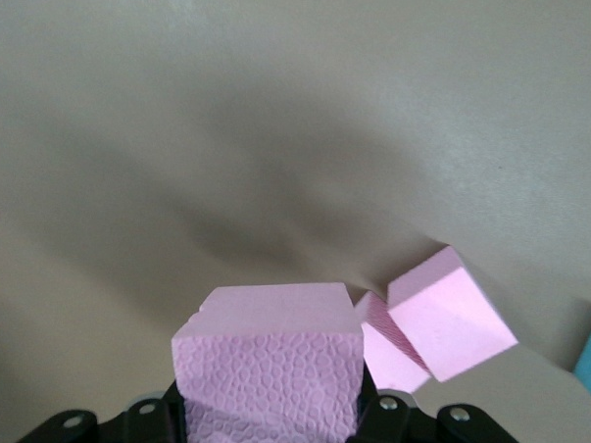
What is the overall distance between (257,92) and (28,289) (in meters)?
0.325

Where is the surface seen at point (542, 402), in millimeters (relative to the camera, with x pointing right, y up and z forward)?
(200, -147, 298)

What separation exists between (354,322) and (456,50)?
23.1 centimetres

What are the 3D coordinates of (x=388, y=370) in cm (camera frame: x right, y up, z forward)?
(6.6, -10.6, 26.6)

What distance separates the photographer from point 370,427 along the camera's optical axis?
0.322ft

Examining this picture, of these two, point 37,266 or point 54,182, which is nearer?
point 54,182

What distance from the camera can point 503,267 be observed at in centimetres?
28.7

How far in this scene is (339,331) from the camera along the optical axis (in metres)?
0.117

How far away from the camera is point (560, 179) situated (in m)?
0.267

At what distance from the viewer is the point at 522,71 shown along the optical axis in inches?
10.24

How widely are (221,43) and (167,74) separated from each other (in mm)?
56

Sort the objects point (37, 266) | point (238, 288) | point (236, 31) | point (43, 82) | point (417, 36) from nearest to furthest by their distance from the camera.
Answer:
point (238, 288)
point (417, 36)
point (236, 31)
point (43, 82)
point (37, 266)

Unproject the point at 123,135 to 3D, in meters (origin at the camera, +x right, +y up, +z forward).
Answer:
(-0.156, 0.077, 0.345)

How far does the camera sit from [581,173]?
263mm

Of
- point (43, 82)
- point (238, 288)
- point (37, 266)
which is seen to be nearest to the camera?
point (238, 288)

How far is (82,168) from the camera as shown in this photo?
0.362m

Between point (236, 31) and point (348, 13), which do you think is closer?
point (348, 13)

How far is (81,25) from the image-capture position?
0.335m

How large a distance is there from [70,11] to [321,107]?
0.240 metres

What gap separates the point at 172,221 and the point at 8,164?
186mm

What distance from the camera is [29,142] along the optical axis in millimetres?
371

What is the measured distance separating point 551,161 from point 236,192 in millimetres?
242

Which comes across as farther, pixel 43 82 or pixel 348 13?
pixel 43 82
